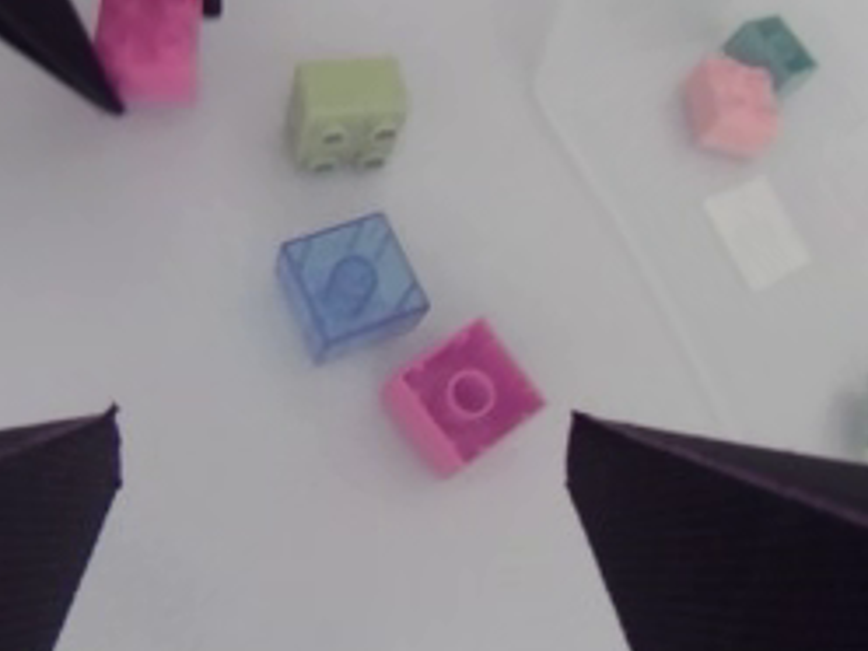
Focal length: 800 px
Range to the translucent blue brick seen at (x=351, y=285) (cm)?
21.6 centimeters

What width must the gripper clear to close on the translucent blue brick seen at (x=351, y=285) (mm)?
33 millimeters

